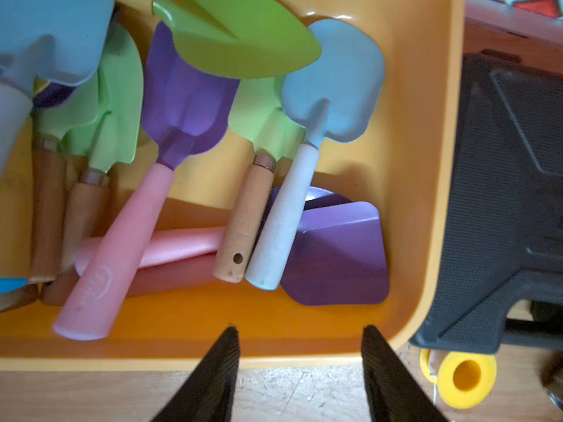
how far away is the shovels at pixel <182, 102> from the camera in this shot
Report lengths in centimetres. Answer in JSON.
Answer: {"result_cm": 17.9}
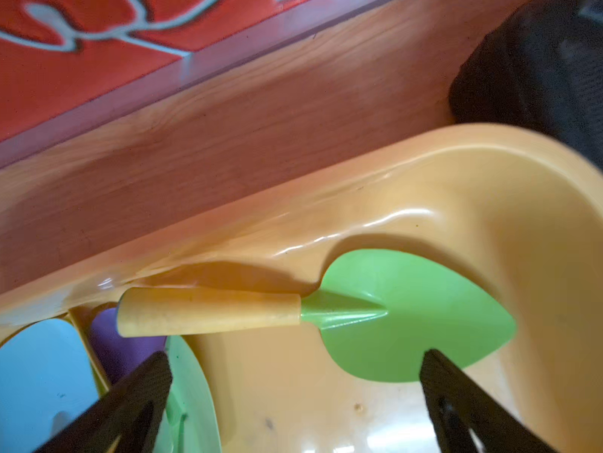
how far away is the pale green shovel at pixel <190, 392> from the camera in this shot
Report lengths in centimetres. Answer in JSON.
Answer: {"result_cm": 15.4}
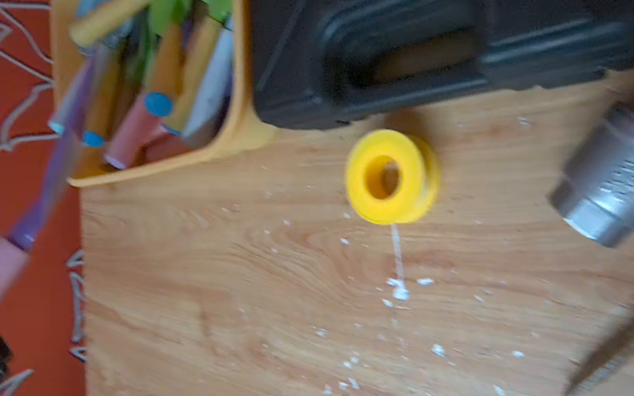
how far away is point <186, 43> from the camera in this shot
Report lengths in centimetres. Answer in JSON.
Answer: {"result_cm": 43.6}
